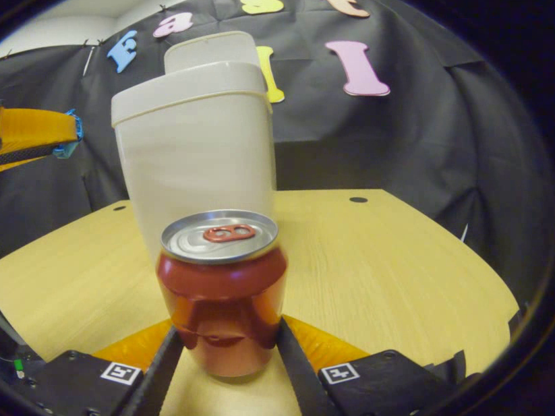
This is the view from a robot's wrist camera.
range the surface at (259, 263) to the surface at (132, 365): 3 inches
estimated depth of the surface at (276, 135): 28 inches
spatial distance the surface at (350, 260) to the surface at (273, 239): 10 inches
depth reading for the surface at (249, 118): 8 inches
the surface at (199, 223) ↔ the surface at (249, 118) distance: 6 inches
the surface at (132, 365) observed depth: 2 inches
